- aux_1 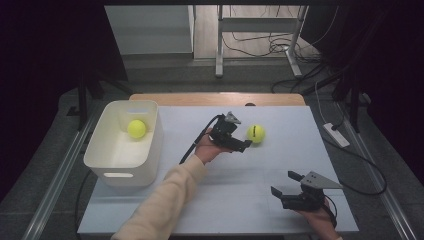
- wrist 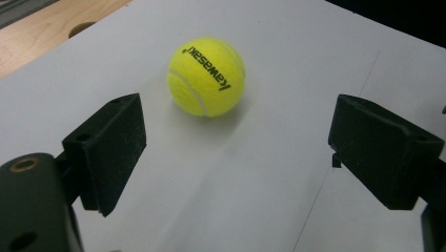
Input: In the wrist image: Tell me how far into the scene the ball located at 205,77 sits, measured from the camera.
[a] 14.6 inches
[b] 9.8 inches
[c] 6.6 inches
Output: [c]
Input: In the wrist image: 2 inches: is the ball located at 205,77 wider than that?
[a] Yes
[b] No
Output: [a]
